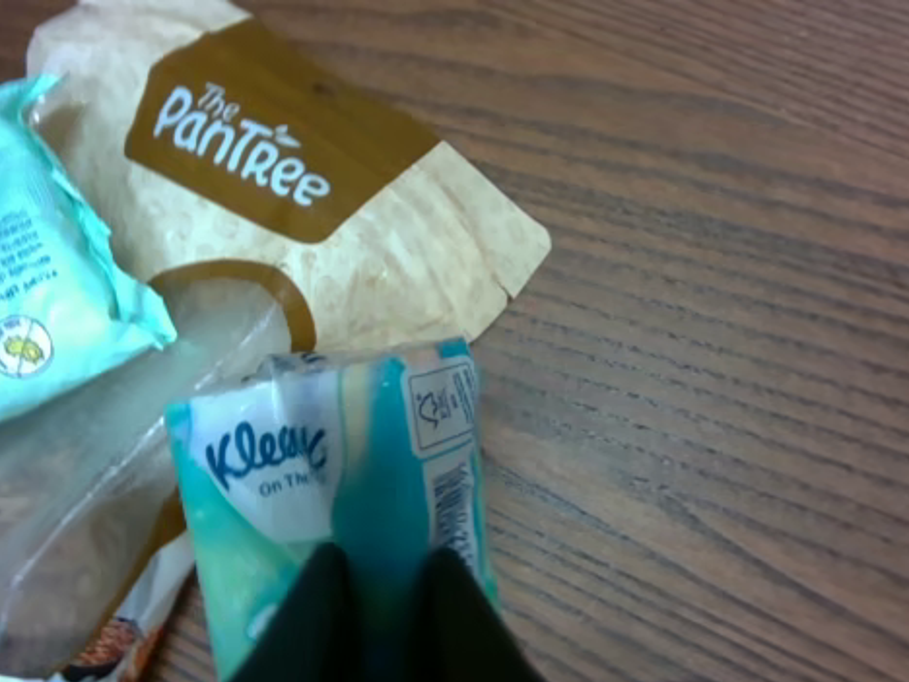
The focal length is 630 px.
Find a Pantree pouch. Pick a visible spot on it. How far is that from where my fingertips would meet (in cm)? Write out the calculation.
Where the fingertips would meet: pixel (404, 578), depth ≈ 9.5 cm
Pantree pouch: pixel (263, 181), depth ≈ 14.9 cm
Forward = object depth − fingertip depth = 14.9 − 9.5 = 5.4 cm
Right of the fingertips ≈ -3.4 cm
Down from the fingertips ≈ -7.4 cm
Straight-line distance = √(forward² + right² + down²) = √(5.4² + (-3.4)² + (-7.4)²) = 9.8 cm
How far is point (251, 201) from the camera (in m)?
0.149
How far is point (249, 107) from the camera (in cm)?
15.8
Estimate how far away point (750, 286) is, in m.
0.179
